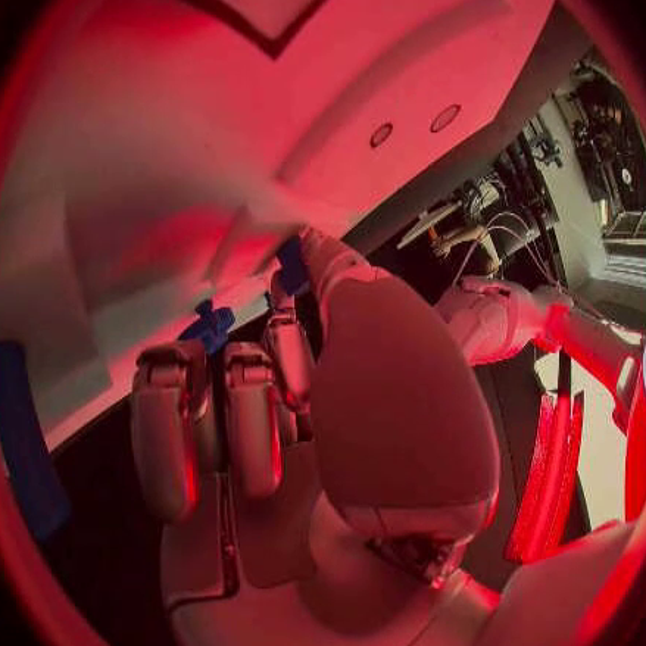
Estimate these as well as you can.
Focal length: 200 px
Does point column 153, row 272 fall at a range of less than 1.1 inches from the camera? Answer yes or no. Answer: no
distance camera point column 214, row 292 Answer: 4.9 inches
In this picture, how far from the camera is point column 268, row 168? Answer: 2.5 inches
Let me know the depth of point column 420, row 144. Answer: 3.9 inches
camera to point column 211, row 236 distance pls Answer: 3.0 inches
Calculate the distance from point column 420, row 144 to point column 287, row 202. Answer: 3.6 inches
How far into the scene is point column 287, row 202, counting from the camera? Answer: 3.5 inches
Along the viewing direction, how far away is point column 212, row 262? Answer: 3.7 inches
